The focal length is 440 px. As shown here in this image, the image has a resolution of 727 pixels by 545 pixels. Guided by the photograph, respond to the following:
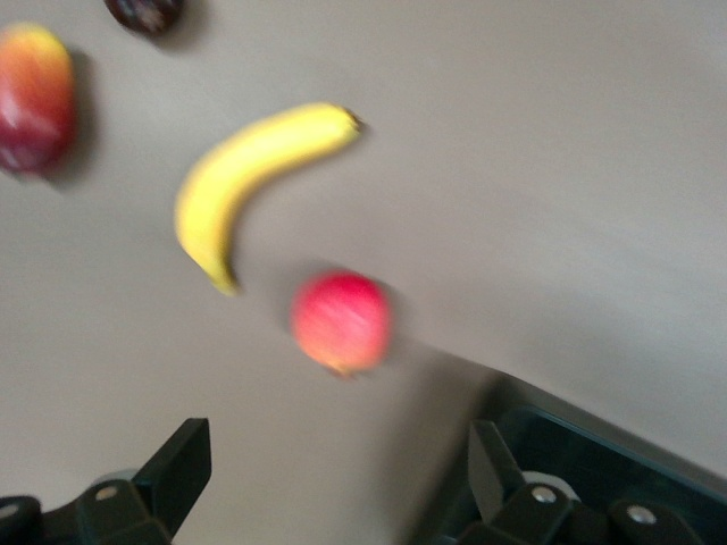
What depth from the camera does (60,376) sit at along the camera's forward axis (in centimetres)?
43.2

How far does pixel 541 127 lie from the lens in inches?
14.31

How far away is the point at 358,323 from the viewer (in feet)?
1.077

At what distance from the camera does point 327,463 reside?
1.376 feet

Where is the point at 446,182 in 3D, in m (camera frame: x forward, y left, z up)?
(0.376, -0.068, 0.081)

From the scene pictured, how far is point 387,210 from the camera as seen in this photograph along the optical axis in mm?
384

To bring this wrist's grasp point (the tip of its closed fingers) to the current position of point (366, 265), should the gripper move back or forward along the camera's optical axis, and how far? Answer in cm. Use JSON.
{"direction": "forward", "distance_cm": 22.7}

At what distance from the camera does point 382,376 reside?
40.3cm

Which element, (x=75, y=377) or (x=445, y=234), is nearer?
(x=445, y=234)

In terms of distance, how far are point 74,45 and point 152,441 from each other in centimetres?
37.4

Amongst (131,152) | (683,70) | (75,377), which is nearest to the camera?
(683,70)

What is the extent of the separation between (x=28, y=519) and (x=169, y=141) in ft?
1.182

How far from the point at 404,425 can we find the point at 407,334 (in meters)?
0.087

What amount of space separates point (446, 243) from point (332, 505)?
275mm

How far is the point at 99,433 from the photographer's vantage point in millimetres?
436

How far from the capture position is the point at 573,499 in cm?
10.6

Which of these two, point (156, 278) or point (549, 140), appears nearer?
point (549, 140)

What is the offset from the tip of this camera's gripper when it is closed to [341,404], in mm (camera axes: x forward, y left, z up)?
(246, 14, -57)

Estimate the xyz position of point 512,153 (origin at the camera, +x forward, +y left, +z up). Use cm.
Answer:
(36.8, -12.2, 10.4)

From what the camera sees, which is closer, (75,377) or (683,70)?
(683,70)

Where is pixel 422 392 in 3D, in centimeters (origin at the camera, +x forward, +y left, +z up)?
(40.2, -5.0, -10.5)

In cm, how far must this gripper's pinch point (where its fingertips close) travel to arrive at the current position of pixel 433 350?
24.2

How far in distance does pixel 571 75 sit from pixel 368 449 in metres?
0.371

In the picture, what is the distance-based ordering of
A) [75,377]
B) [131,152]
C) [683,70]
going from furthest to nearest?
[75,377] > [131,152] > [683,70]

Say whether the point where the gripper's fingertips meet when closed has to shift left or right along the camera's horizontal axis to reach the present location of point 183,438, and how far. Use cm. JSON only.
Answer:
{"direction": "left", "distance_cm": 4.5}

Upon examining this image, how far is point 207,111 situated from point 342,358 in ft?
0.808

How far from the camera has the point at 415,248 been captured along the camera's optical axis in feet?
1.265
